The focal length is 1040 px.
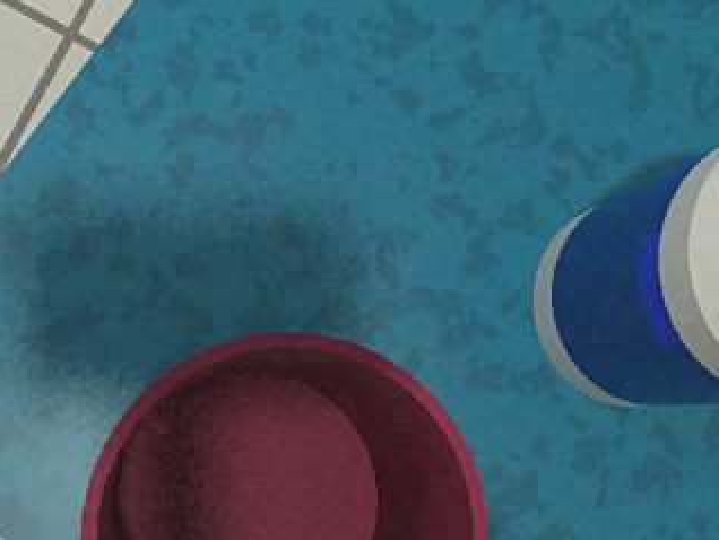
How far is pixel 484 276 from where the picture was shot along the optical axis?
318 mm

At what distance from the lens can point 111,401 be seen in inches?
11.42

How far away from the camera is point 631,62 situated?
33.8 centimetres

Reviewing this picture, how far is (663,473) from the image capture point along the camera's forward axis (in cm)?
32.0

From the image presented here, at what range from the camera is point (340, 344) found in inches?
8.27

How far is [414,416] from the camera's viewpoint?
22.5 cm
